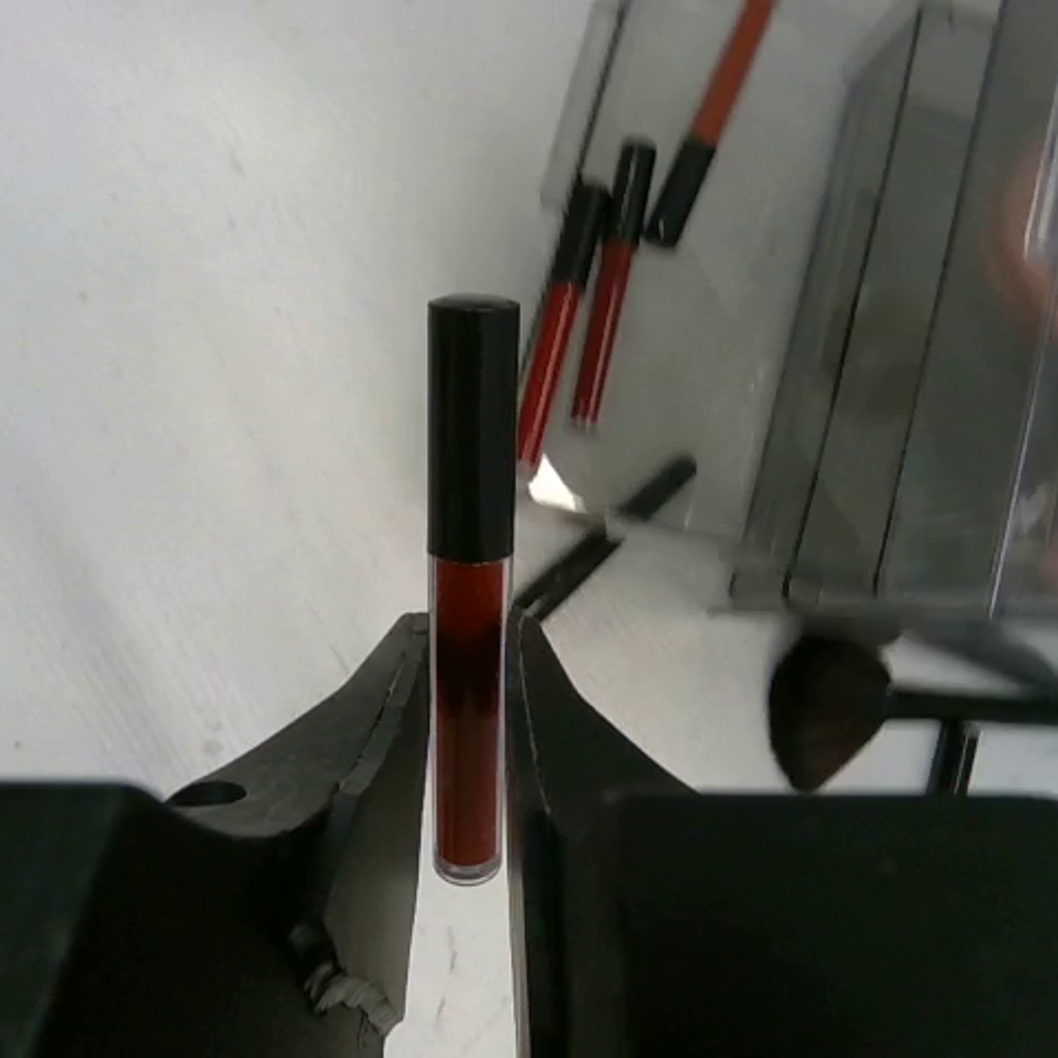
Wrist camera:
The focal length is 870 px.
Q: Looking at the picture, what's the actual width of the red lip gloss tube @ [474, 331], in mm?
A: I'd say 13 millimetres.
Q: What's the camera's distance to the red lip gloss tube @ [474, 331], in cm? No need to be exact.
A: Its depth is about 12 centimetres.
